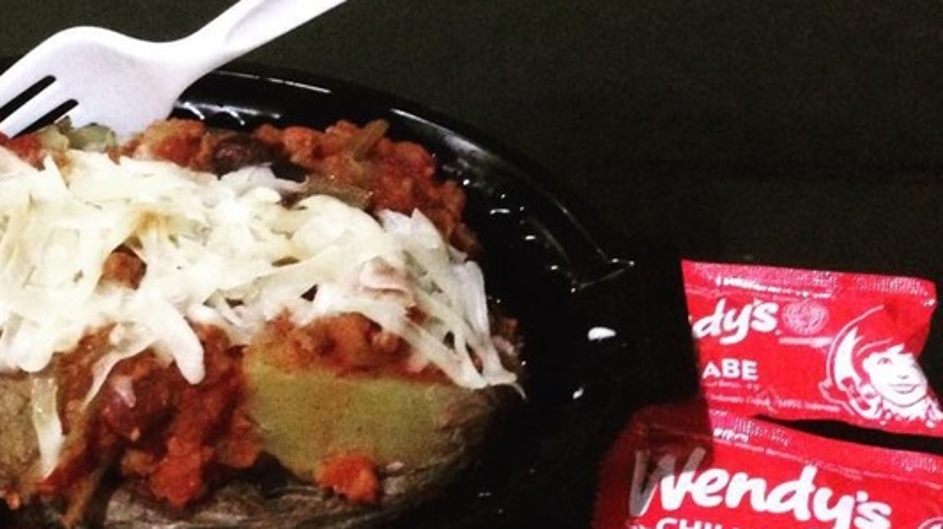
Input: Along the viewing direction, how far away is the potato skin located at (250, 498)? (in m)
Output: 0.312 metres.
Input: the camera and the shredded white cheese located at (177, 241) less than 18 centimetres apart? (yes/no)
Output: No.
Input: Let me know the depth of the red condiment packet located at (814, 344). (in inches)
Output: 14.5 inches.
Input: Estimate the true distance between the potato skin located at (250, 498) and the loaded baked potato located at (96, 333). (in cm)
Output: 3.7 centimetres.
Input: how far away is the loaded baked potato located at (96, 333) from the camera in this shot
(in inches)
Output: 12.0 inches.
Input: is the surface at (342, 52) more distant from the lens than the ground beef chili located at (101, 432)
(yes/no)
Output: Yes.
